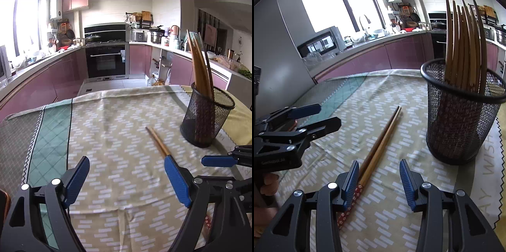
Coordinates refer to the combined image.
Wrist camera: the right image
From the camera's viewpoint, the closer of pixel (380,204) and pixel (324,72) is pixel (380,204).
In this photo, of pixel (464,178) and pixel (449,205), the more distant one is pixel (464,178).
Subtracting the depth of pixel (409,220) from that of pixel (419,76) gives 17.6cm.
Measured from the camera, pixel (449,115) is 8.4cm away.
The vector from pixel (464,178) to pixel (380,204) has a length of 10.2cm.
